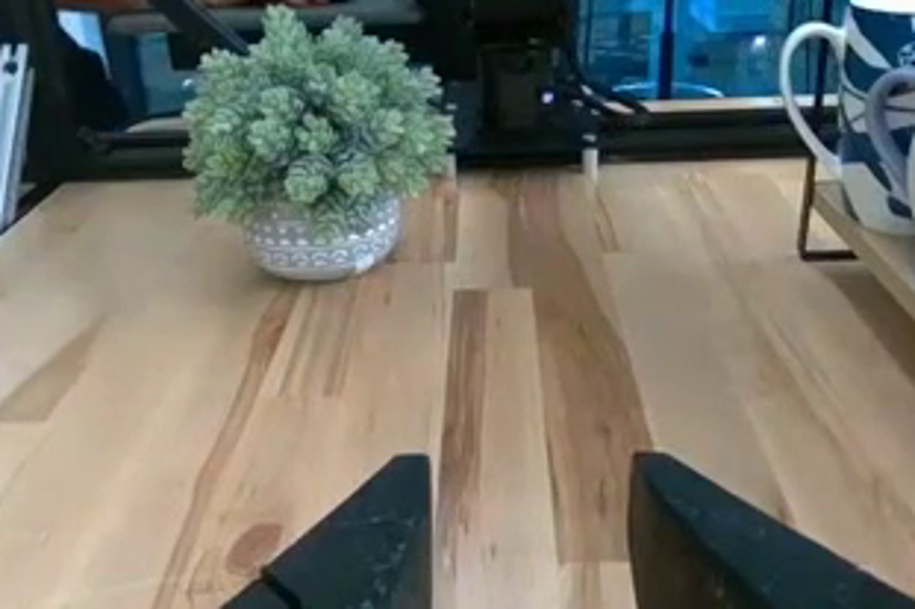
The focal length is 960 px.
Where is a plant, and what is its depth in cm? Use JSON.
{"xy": [322, 133], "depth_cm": 48.0}
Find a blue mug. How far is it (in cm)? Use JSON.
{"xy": [904, 22], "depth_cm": 42.1}
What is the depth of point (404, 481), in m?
0.096
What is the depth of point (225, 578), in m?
0.338
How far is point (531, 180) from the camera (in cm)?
70.5
